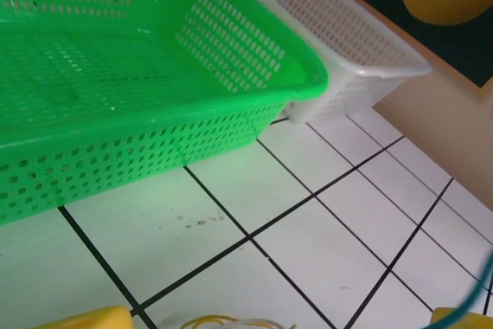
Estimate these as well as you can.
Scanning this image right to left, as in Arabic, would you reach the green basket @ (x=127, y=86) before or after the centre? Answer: after
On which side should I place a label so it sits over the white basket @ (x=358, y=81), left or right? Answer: right
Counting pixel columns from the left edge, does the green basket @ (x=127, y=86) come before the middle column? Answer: yes
